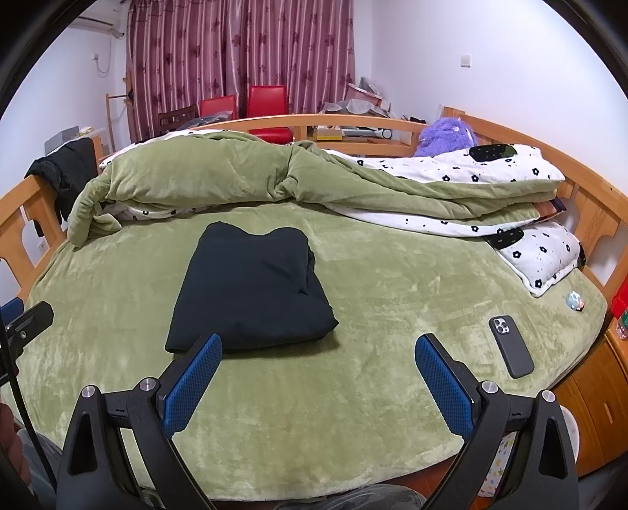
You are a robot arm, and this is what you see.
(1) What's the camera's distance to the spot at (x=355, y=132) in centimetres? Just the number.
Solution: 181.3
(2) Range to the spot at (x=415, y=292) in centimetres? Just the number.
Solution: 47.6
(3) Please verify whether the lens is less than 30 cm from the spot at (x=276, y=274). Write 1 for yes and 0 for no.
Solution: 0
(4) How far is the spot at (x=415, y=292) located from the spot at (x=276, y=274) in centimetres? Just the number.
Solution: 28.4
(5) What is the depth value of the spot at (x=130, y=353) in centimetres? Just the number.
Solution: 33.3
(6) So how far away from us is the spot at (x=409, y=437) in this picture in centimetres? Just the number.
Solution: 25.9
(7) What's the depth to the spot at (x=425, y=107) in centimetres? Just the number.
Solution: 130.6
